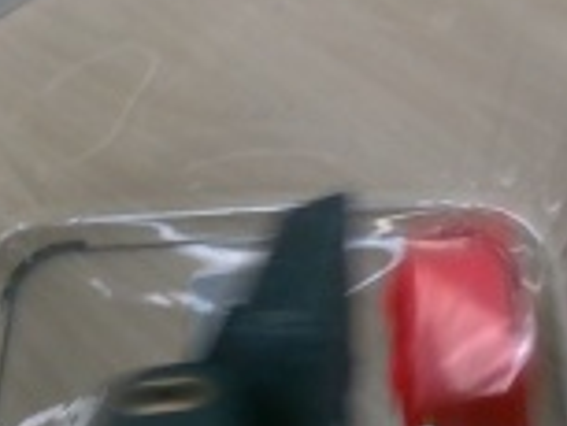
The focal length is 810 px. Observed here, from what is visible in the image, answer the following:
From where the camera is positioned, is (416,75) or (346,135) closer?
(416,75)

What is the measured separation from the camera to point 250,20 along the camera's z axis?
22.0 centimetres

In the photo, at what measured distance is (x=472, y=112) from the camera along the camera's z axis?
0.783ft

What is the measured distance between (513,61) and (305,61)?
5.9 centimetres

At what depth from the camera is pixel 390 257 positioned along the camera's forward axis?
0.897 feet

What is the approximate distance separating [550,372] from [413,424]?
47 millimetres

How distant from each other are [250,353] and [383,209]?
0.688 ft

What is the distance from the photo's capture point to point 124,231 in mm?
290

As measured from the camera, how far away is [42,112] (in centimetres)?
25.2

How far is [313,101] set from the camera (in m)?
0.245

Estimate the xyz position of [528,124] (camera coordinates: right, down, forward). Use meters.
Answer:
(0.074, -0.027, 0.236)

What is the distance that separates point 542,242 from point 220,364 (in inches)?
8.42

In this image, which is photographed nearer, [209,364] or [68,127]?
[209,364]

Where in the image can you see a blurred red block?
(465,335)

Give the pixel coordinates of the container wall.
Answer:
(379, 24)

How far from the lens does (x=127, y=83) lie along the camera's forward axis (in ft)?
0.795

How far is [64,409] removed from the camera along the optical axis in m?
0.266

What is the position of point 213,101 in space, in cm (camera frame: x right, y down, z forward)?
(-2.0, -3.3, 24.7)

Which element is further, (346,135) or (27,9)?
(346,135)
